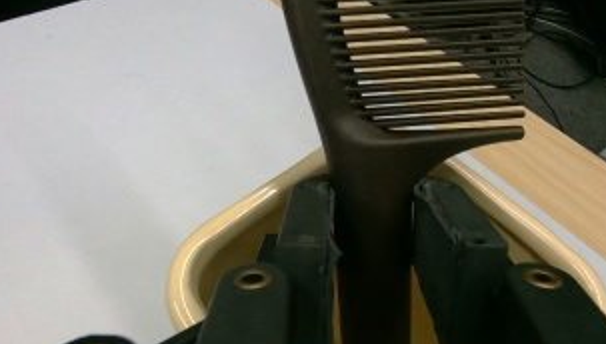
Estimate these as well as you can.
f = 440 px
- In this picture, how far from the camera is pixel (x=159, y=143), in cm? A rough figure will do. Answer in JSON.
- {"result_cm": 27}
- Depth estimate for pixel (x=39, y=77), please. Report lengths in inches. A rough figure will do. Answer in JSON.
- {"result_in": 12}
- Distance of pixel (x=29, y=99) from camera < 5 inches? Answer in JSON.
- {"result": false}
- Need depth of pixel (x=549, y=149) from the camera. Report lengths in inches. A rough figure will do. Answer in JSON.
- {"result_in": 12}
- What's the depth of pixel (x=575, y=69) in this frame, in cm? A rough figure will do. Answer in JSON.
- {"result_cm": 141}
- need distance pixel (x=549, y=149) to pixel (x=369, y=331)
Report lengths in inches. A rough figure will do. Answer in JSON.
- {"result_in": 10}
